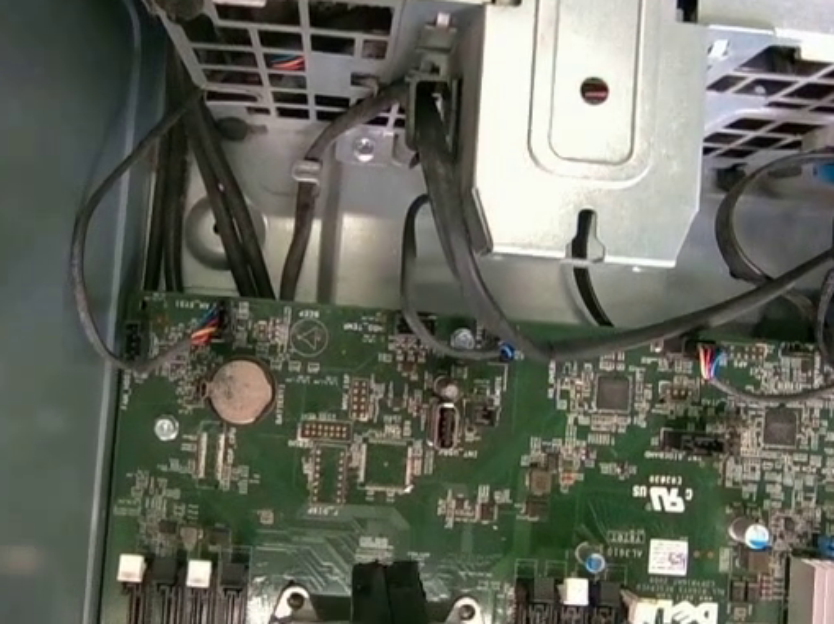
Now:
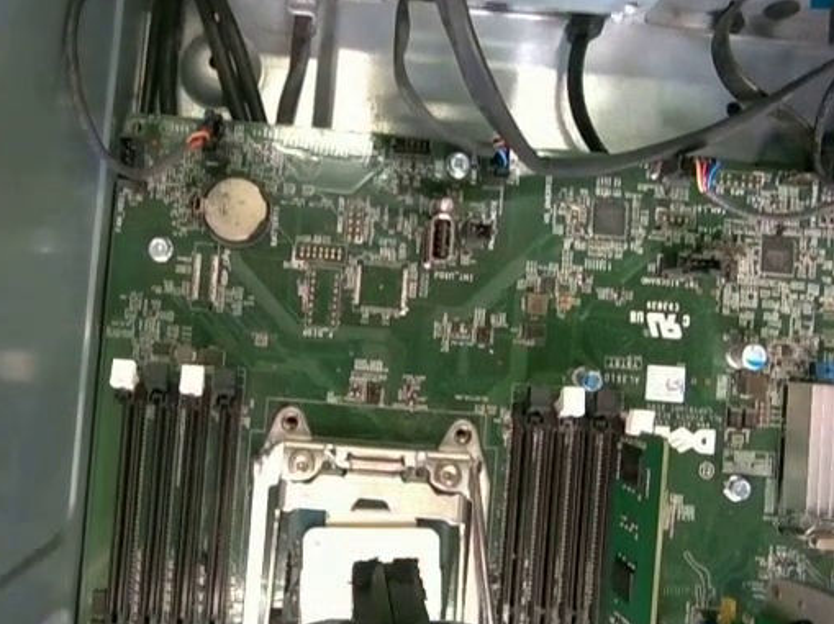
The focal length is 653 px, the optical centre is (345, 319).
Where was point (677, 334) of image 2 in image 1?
[680, 508]
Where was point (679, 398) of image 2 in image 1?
[681, 571]
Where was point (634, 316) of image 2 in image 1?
[637, 491]
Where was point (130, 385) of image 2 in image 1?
[136, 578]
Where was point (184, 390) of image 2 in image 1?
[190, 583]
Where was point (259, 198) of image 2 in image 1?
[264, 381]
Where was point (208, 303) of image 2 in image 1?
[214, 481]
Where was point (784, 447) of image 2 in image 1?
[786, 619]
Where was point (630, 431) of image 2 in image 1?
[633, 620]
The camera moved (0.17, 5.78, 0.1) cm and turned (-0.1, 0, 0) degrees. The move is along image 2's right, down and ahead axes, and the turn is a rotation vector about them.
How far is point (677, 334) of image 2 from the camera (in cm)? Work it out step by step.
Match in image 1: (680, 508)
Lens distortion: small
Corrected for the turn = (680, 508) rotated by (0.1, 0, 0) degrees = (680, 507)
Disparity in y = 507 − 334 = 173 px
Pixels from centre = 507 − 319 = 188 px
Depth = (focal length × move down − pixels from centre × move ahead) / disparity = (653 × 5.78 − 188 × 0.1) / 173 = (3774.34 − 18.8) / 173 = 3755.54 / 173 = 21.7 cm
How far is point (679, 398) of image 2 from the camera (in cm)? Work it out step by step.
Match in image 1: (681, 571)
Lens distortion: small
Corrected for the turn = (681, 571) rotated by (0.1, 0, 0) degrees = (681, 570)
Disparity in y = 570 − 398 = 172 px
Pixels from centre = 570 − 319 = 251 px
Depth = (focal length × move down − pixels from centre × move ahead) / disparity = (653 × 5.78 − 251 × 0.1) / 172 = (3774.34 − 25.1) / 172 = 3749.24 / 172 = 21.8 cm
